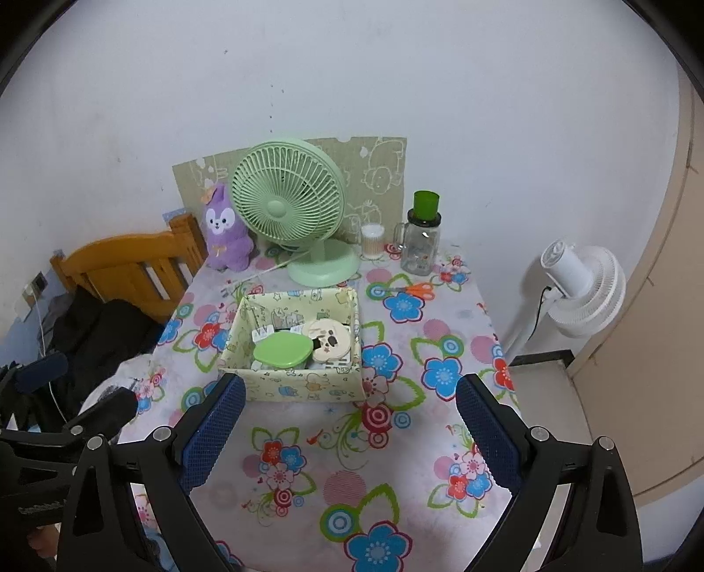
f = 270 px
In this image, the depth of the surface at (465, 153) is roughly 52.8 centimeters.
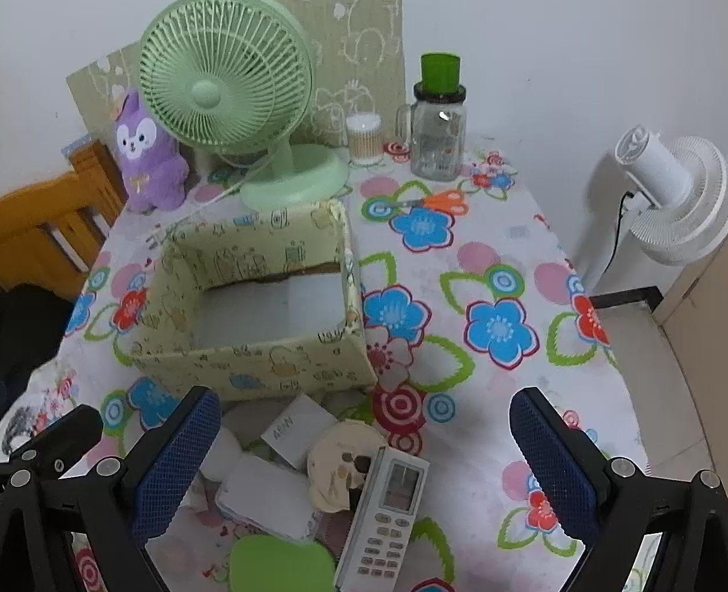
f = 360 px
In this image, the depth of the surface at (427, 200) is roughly 48.0 centimeters.
